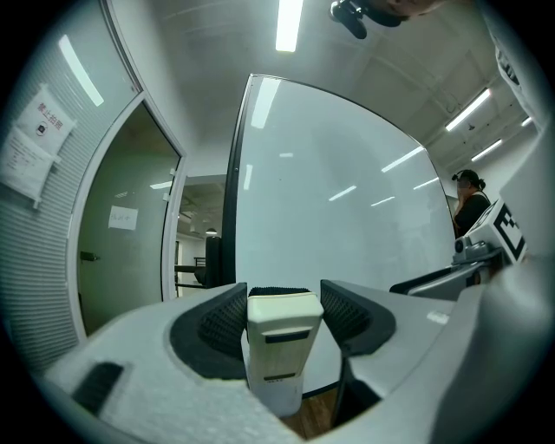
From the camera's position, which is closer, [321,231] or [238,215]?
[238,215]

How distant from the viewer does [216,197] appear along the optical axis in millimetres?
3216

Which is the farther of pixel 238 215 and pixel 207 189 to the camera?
pixel 207 189

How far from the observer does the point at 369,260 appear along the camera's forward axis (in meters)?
0.223

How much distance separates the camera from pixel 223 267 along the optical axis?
6.51 inches

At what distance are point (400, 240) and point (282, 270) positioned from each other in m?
0.306

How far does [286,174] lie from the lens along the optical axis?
8.90 inches

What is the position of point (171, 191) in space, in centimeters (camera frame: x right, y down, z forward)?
(-124.7, -35.0, 124.4)

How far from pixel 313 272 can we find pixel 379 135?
0.530 m

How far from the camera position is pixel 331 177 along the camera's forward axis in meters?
0.248

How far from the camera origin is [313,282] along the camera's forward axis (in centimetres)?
19.1

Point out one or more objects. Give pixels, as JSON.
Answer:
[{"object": "eraser", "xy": [277, 356]}]

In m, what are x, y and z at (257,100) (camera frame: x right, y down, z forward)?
(-0.058, -0.319, 0.268)

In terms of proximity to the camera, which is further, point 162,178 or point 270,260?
point 162,178

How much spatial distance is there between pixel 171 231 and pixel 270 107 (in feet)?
4.982

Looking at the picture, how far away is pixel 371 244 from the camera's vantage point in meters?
0.232

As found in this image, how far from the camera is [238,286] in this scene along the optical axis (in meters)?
0.081

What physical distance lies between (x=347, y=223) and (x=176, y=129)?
192.3cm
